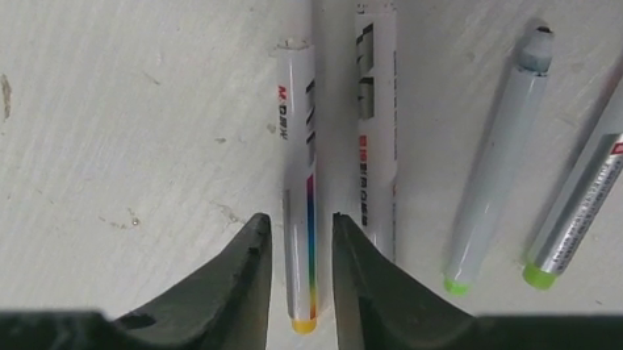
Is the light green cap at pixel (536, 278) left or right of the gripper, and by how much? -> right by 69 mm
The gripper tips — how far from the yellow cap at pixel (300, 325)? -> 43 mm
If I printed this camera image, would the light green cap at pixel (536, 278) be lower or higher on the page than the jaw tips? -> lower
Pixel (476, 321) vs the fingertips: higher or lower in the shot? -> lower
